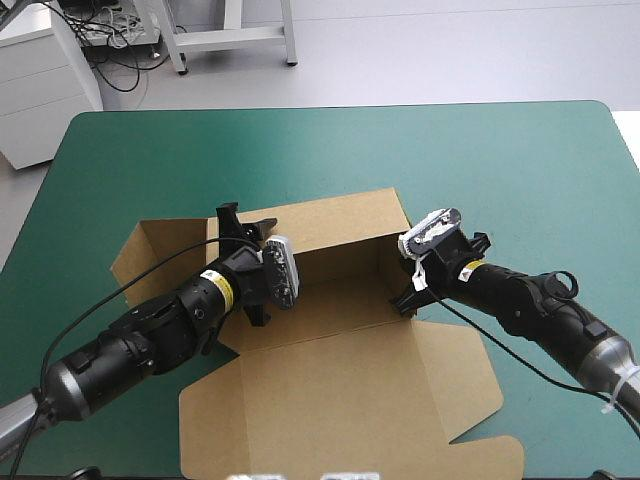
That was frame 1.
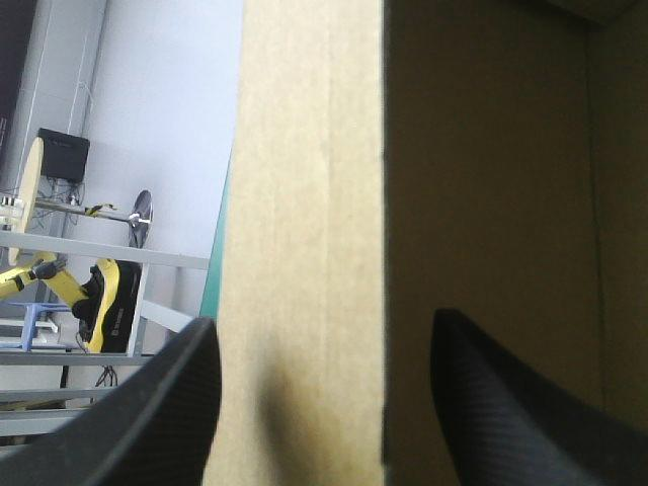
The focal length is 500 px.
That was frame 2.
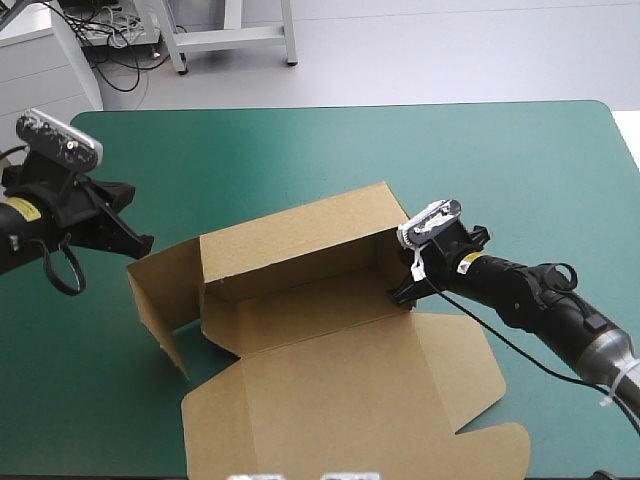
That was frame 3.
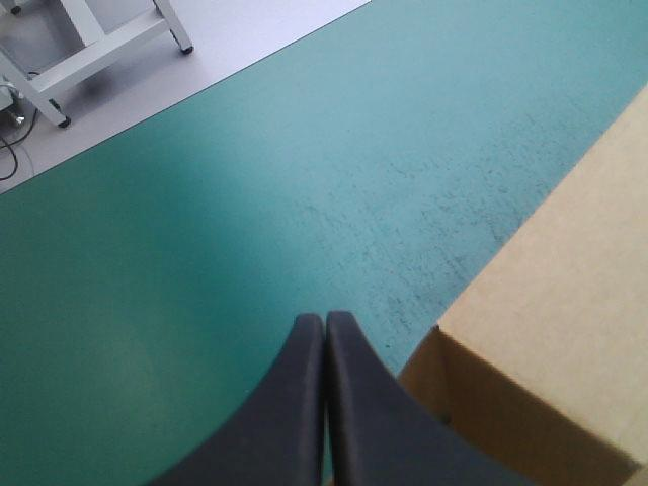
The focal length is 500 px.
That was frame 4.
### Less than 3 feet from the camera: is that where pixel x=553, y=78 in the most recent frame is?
yes

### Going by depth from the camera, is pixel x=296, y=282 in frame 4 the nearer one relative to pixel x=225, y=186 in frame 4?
yes

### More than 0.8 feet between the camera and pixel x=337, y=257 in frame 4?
yes

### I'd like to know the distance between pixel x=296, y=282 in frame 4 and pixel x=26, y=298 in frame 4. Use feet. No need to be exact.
1

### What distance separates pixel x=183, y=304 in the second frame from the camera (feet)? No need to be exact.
8

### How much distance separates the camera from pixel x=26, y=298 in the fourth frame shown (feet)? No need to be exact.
2

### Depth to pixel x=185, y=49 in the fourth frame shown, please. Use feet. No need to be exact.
6

